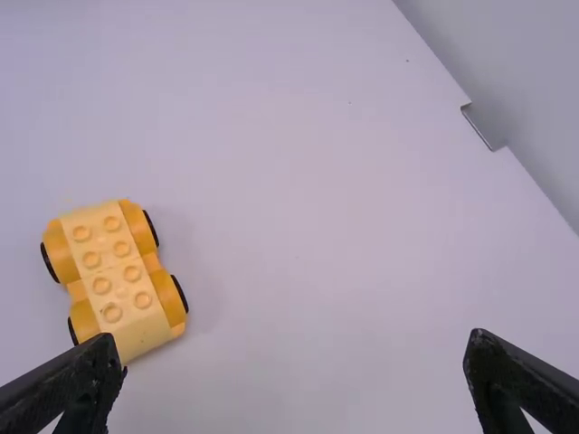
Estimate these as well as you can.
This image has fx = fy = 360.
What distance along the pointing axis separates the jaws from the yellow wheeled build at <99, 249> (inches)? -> 3.7
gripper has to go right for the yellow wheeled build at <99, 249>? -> nope
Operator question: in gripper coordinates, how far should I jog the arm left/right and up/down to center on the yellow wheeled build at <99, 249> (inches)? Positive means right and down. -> (-4.1, 0.9)
